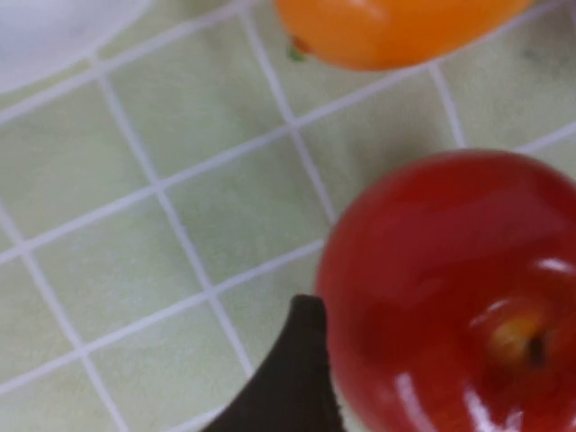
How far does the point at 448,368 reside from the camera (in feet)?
0.371

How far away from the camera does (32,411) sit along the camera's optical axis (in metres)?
0.192

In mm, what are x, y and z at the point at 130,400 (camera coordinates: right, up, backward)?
(-54, -62, -192)

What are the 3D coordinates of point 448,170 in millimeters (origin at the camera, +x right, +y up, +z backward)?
(38, 12, -127)

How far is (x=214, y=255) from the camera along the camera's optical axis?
18.3 centimetres

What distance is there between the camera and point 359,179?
179 millimetres

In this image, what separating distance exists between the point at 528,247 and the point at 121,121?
12.5 cm

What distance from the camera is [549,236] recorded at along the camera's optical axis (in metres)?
0.117

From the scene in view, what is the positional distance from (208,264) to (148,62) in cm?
6.8

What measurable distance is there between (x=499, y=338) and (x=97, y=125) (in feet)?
0.437

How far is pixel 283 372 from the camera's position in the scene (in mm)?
80

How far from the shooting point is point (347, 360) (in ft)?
0.410

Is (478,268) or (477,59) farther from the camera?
(477,59)

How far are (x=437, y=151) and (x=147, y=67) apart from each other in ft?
0.318

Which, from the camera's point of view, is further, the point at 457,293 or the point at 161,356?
the point at 161,356

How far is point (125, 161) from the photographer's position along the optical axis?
177 millimetres

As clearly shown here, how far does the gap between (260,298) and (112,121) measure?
0.249 feet

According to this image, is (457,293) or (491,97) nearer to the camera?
(457,293)

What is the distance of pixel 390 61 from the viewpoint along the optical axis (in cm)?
13.4

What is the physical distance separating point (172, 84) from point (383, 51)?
0.073m

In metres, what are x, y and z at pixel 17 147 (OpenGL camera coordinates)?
(-0.086, 0.025, -0.176)
